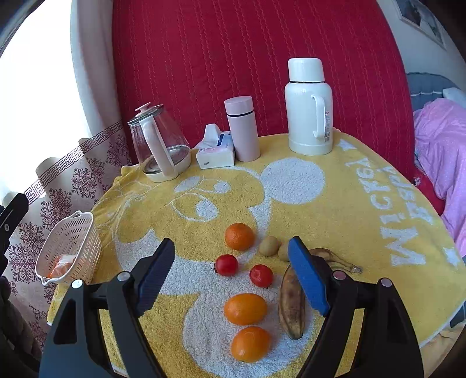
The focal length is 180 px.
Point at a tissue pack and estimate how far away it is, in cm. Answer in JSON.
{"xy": [219, 154], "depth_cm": 42.5}
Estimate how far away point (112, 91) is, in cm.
73.0
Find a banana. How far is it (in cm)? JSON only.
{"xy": [335, 263], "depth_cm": 17.9}
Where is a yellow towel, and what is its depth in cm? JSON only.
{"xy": [347, 202], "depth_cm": 26.2}
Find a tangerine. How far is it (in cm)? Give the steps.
Location: (240, 236)
Edges: (224, 233), (254, 240)
Apparent size = √((254 - 224)² + (240 - 233)²) = 31 px
True size ≈ 4.1 cm
Depth = focal length · true size / apparent size = 180 · 4.1 / 31 = 23.8 cm
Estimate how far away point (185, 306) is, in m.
0.188
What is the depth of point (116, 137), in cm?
80.1
